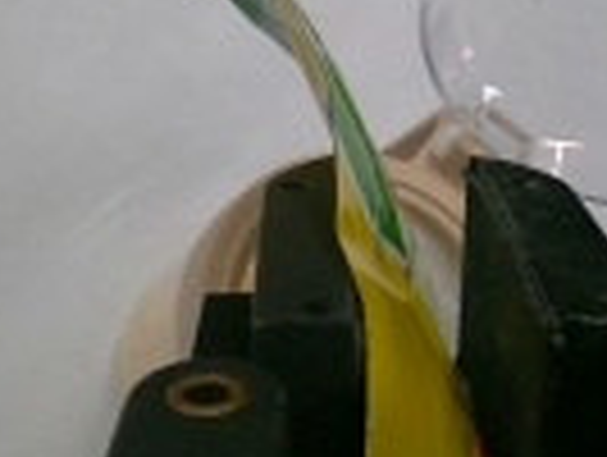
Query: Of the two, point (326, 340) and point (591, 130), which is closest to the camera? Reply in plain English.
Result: Comparing point (326, 340) and point (591, 130), the smaller distance from the camera belongs to point (326, 340).
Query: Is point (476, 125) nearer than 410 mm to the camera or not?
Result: yes
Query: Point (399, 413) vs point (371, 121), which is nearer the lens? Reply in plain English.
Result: Comparing point (399, 413) and point (371, 121), the smaller distance from the camera belongs to point (399, 413).
